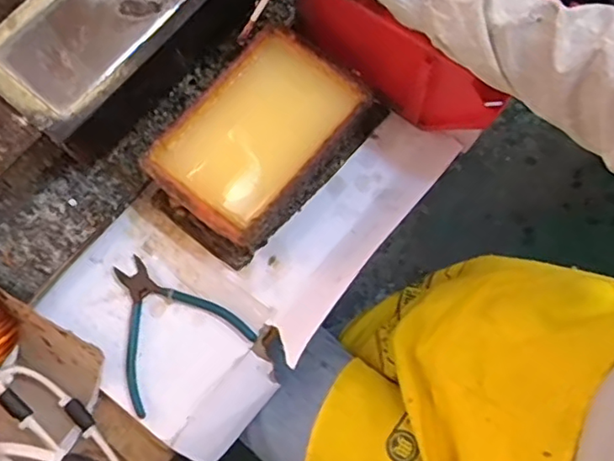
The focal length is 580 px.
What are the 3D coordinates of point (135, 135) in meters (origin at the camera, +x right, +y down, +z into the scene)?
(-0.182, -0.100, 0.616)

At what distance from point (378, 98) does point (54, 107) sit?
1.048 feet

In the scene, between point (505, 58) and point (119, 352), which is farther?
point (119, 352)

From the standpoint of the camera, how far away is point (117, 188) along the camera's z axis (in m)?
0.596

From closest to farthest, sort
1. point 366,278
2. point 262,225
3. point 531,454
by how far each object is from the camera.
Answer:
point 531,454
point 262,225
point 366,278

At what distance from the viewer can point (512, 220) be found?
1.349 m

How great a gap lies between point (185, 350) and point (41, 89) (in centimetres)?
28.0

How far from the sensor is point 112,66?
55.1cm

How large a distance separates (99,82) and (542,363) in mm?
467

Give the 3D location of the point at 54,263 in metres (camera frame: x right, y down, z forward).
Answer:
(-0.252, 0.033, 0.577)

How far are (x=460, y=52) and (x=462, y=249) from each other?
0.932 meters

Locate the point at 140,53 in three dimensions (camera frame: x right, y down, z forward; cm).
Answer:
(-15.9, -16.9, 55.3)

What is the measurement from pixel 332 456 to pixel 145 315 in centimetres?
22.2

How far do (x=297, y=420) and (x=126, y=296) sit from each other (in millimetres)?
206

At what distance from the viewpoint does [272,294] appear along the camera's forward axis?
565mm

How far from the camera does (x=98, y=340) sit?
0.560 meters

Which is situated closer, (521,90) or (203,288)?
(521,90)

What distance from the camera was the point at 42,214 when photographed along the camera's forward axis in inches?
23.34

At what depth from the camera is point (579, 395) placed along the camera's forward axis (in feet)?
1.475

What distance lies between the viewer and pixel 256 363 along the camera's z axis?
55.9 cm

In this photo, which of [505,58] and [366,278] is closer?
[505,58]

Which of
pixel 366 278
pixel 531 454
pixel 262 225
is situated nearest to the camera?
pixel 531 454

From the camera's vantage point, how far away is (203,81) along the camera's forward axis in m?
0.633
